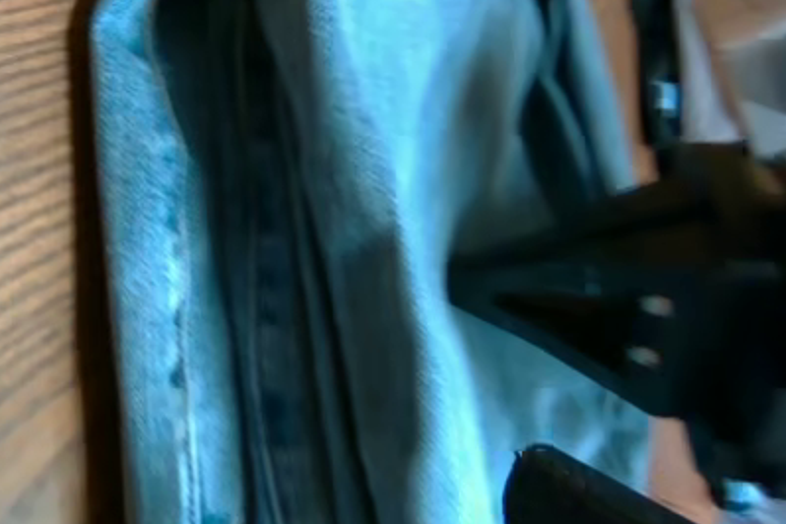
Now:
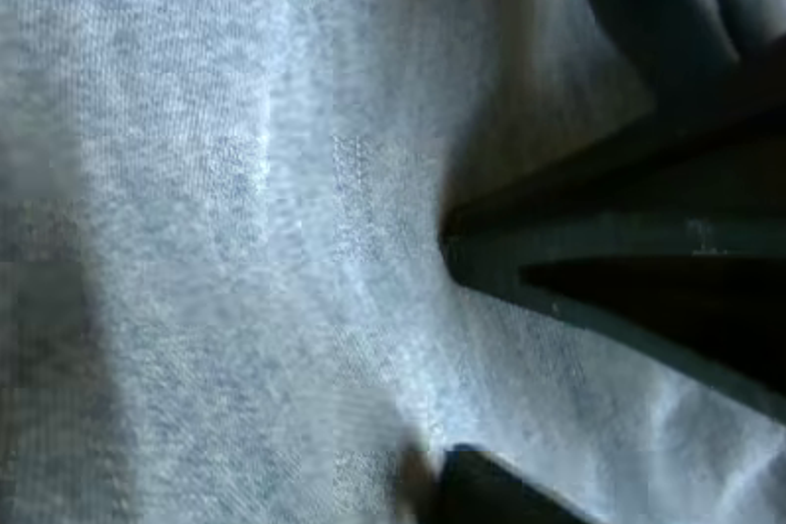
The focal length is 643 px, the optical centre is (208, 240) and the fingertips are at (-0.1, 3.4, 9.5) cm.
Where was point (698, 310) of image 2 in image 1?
[573, 323]
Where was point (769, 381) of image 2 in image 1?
[610, 366]
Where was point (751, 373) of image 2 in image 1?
[601, 362]
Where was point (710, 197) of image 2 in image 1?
[589, 253]
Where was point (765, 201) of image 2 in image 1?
[613, 255]
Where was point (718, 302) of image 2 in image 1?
[582, 321]
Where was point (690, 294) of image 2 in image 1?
[569, 315]
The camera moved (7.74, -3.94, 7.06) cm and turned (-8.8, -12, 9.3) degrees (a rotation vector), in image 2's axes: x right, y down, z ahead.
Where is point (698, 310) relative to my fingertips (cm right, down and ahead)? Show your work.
In image 1: (573, 323)
Lens distortion: small
Without the rotation = (573, 323) rotated by (8.8, 12, -9.3) degrees = (780, 147)
Shift in y = 147 - 310 = -163 px
Pixels from centre = 147 - 240 = -93 px
Depth = (focal length × move down - pixels from centre × move ahead) / shift = (643 × (-3.94) - (-93) × 7.06) / (-163) = (-2533.42 - (-656.58)) / (-163) = -1876.84 / (-163) = 11.5 cm
Right of the camera = (x - centre x) × depth / focal length = (698 - 208) × 11.5 / 643 = 8.8 cm
Down from the camera = (y - centre y) × depth / focal length = (310 - 240) × 11.5 / 643 = 1.3 cm
From the fingertips = (right, down, depth) - fingertips = (8.8, 1.3, 11.5) - (-0.1, 3.4, 9.5) = (8.9, -2.1, 2.0) cm
Would the fingertips close on that exact spot? no
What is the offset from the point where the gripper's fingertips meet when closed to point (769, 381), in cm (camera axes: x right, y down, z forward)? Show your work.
In image 1: (610, 366)
Lens distortion: small
Without the rotation = (610, 366) rotated by (8.8, 12, -9.3) degrees = (833, 190)
Shift in y = 190 - 381 = -191 px
Pixels from centre = 190 - 240 = -50 px
Depth = (focal length × move down - pixels from centre × move ahead) / shift = (643 × (-3.94) - (-50) × 7.06) / (-191) = (-2533.42 - (-353)) / (-191) = -2180.42 / (-191) = 11.4 cm
Right of the camera ≈ 10.1 cm
Down from the camera ≈ 2.5 cm
From the fingertips = (right, down, depth) - fingertips = (10.1, 2.5, 11.4) - (-0.1, 3.4, 9.5) = (10.2, -0.9, 1.9) cm
Would the fingertips close on that exact spot? no
